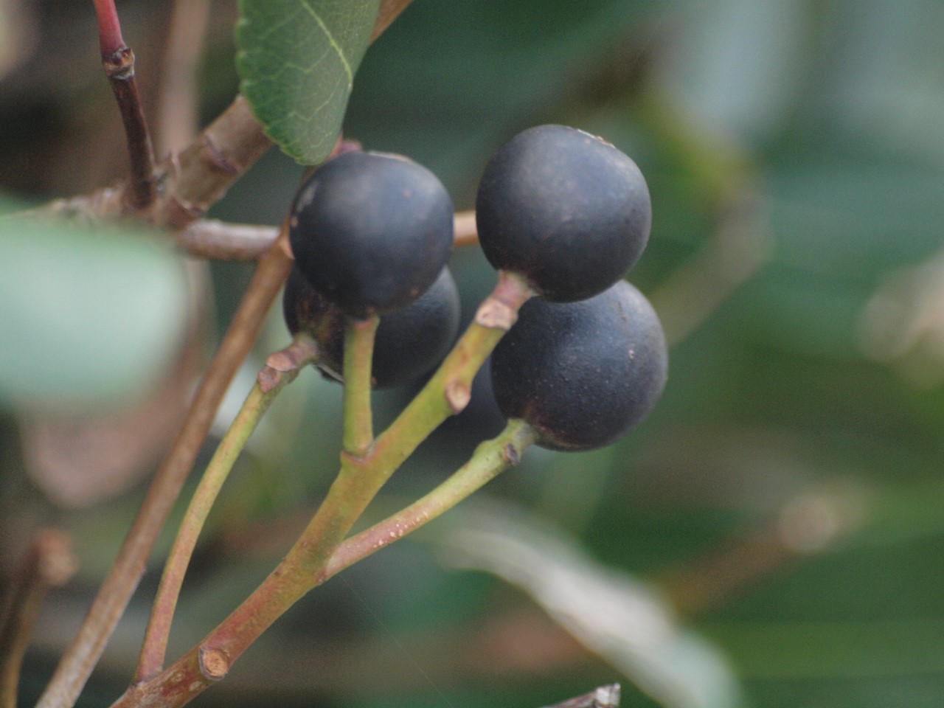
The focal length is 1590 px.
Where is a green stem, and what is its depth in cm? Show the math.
Pixel: (209, 494)
Edges: (135, 678), (299, 338)
Size in the image = sqrt((299 - 135)^2 + (678 - 338)^2) = 377 px
Physical size: about 2.0 cm
Distance from the camera = focal length * physical size / size in the image = 1590 * 2.0 / 377 = 8.4 cm
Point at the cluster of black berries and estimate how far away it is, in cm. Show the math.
Pixel: (522, 233)
Edges: (293, 219), (661, 327)
Size in the image = sqrt((661 - 293)^2 + (327 - 219)^2) = 384 px
Physical size: about 2.0 cm
Distance from the camera = focal length * physical size / size in the image = 1590 * 2.0 / 384 = 8.3 cm
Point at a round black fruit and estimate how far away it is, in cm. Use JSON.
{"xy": [394, 332], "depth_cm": 9.0}
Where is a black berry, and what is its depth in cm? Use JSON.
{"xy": [563, 212], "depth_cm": 8.2}
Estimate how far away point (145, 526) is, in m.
0.093
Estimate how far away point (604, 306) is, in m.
0.091
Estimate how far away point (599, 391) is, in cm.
8.9
